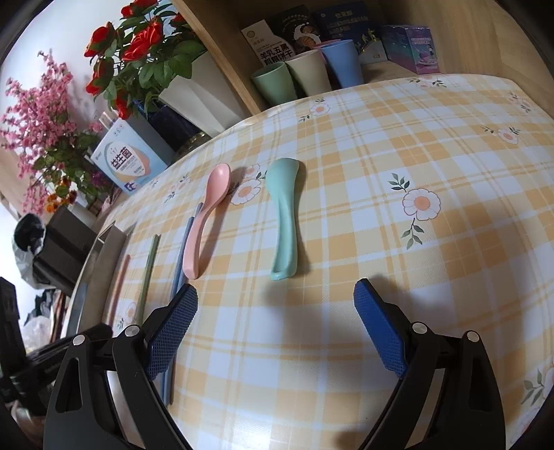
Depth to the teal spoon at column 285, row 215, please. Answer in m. 0.176 m
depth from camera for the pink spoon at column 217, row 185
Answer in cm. 25.0 cm
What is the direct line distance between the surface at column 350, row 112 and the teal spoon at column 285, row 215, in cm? 18.8 cm
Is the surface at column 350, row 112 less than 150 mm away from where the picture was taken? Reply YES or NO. NO
